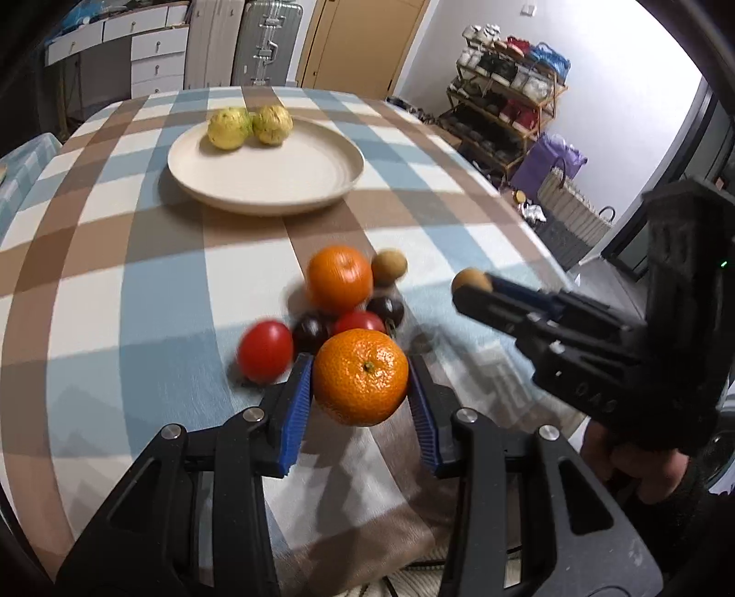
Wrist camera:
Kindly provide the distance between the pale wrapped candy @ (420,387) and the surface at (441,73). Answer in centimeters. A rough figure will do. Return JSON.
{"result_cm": null}
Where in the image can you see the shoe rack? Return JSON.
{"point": [506, 101]}
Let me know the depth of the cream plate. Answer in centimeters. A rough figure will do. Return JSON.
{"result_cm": 25}
